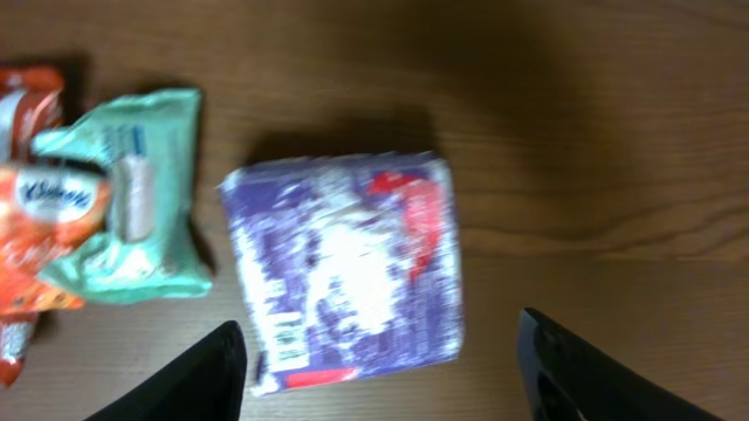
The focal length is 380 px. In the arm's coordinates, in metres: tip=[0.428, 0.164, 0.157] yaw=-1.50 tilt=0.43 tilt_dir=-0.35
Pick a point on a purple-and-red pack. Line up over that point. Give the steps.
Purple-and-red pack: pixel (342, 222)
Where the gripper would land: (335, 267)
Offset right in the picture ≈ 0.004 m
Offset up in the picture ≈ 0.023 m
Picture right, in the arm's axes = (cos(yaw), sin(yaw)) = (cos(-1.50), sin(-1.50)) = (0.071, -0.997)
Picture up, in the arm's axes = (-sin(yaw), cos(yaw)) = (0.997, 0.071)
Move = offset right × picture right + offset up × picture up = 0.004 × (0.071, -0.997) + 0.023 × (0.997, 0.071) = (0.023, -0.002) m
New position = tip + move = (0.428, 0.164) + (0.023, -0.002) = (0.451, 0.162) m
Length of the move = √(0.023² + (-0.002)²) = 0.023 m
Already lined up (within 0.02 m)? 0.023 ≥ 0.02, so no
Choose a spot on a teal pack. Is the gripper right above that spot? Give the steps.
Teal pack: pixel (136, 263)
Where the gripper would land: (335, 267)
Offset right in the picture ≈ -0.102 m
Offset up in the picture ≈ 0.001 m
Picture right, in the arm's axes = (cos(yaw), sin(yaw)) = (cos(-1.50), sin(-1.50)) = (0.071, -0.997)
Picture up, in the arm's axes = (-sin(yaw), cos(yaw)) = (0.997, 0.071)
Move = offset right × picture right + offset up × picture up = -0.102 × (0.071, -0.997) + 0.001 × (0.997, 0.071) = (-0.006, 0.102) m
New position = tip + move = (0.428, 0.164) + (-0.006, 0.102) = (0.422, 0.266) m
Length of the move = √((-0.006)² + 0.102²) = 0.102 m
Lined up (within 0.02 m)? 0.102 ≥ 0.02, so no
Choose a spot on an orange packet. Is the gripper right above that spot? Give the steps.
Orange packet: pixel (53, 198)
Where the gripper would land: (335, 267)
Offset right in the picture ≈ -0.142 m
Offset up in the picture ≈ 0.035 m
Picture right, in the arm's axes = (cos(yaw), sin(yaw)) = (cos(-1.50), sin(-1.50)) = (0.071, -0.997)
Picture up, in the arm's axes = (-sin(yaw), cos(yaw)) = (0.997, 0.071)
Move = offset right × picture right + offset up × picture up = -0.142 × (0.071, -0.997) + 0.035 × (0.997, 0.071) = (0.025, 0.144) m
New position = tip + move = (0.428, 0.164) + (0.025, 0.144) = (0.453, 0.308) m
Length of the move = √(0.025² + 0.144²) = 0.146 m
Lined up (within 0.02 m)? 0.146 ≥ 0.02, so no
